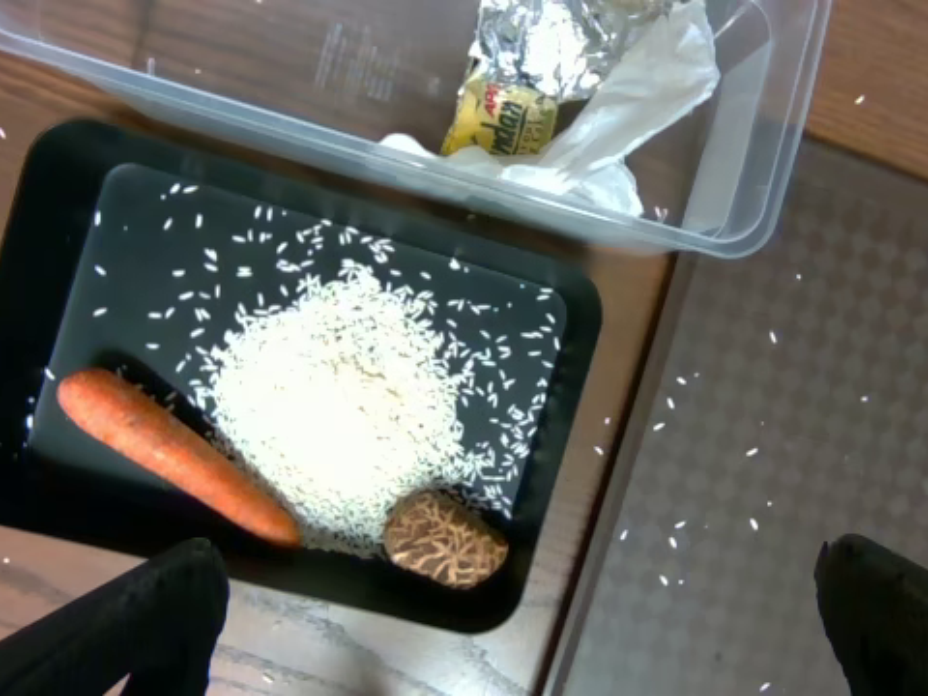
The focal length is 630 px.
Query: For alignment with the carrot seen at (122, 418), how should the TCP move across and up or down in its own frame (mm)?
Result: In the tool frame, pointing the fingers straight at the carrot seen at (122, 418) calls for a shift of 192 millimeters left and 89 millimeters down.
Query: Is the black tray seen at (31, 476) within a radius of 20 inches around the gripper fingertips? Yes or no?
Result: Yes.
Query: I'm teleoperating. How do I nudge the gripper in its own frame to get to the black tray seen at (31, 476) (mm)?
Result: It's 251 millimeters left, 126 millimeters down and 185 millimeters forward in the gripper's frame.
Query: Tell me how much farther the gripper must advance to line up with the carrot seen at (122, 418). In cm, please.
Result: It's 18.2 centimeters.
